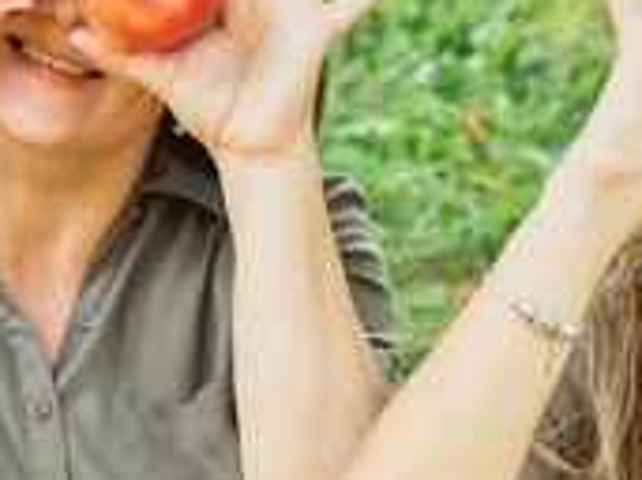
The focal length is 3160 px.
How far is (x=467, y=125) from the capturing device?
214 inches

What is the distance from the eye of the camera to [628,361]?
259cm

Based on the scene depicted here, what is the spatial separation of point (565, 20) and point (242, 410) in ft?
11.8

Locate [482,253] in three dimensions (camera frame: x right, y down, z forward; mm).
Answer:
(251, 20, 4951)

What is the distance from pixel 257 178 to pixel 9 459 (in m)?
0.38

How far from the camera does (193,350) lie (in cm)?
269

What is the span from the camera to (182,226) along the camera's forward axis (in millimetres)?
2733

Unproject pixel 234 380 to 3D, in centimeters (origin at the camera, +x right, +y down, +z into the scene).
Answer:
(-7, 12, 258)

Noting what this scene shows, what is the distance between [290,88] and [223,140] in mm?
73

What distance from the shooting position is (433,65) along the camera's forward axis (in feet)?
18.7

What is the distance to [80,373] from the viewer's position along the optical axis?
8.69 ft

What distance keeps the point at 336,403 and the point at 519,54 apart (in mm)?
3425

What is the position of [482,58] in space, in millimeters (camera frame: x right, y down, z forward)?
(293, -332, 5783)

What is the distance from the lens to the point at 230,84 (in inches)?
97.2

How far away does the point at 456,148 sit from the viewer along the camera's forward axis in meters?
5.29

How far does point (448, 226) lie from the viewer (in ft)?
16.5
